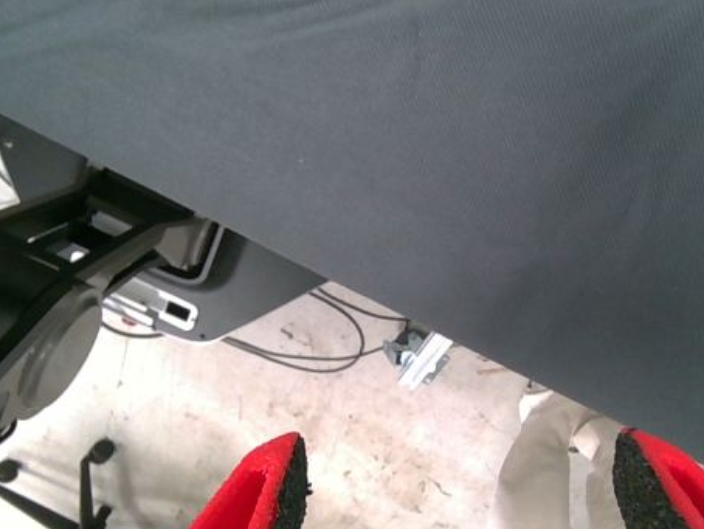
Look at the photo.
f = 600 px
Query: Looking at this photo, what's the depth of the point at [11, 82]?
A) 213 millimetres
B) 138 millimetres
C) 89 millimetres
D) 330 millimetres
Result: A) 213 millimetres
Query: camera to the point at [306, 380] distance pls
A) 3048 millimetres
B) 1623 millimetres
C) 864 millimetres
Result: B) 1623 millimetres
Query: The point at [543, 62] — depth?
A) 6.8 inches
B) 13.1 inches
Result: A) 6.8 inches
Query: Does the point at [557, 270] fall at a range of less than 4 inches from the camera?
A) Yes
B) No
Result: B) No
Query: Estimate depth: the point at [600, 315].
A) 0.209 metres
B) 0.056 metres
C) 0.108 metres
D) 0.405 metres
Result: A) 0.209 metres
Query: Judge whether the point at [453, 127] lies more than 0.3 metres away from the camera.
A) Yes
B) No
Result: B) No
